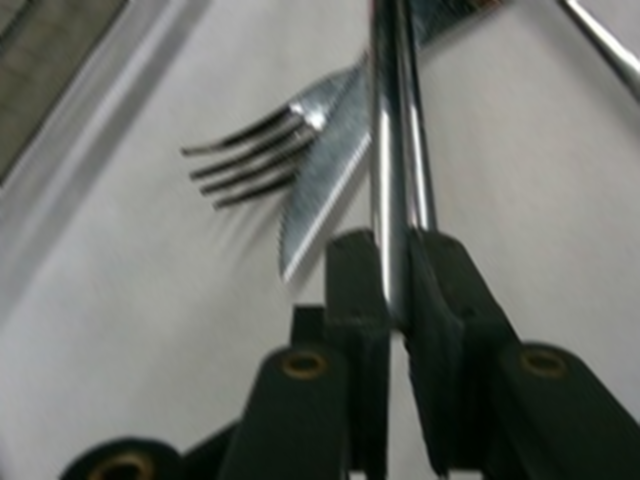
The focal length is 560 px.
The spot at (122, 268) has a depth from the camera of 6.4 in.
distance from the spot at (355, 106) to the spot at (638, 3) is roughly 3.9 in
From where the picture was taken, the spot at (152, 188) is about 6.7 in away.
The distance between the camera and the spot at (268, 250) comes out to 6.3 in.
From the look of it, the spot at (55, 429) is 6.0 in from the camera.
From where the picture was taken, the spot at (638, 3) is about 6.8 in away.
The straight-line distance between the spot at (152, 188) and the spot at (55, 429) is 2.8 in.
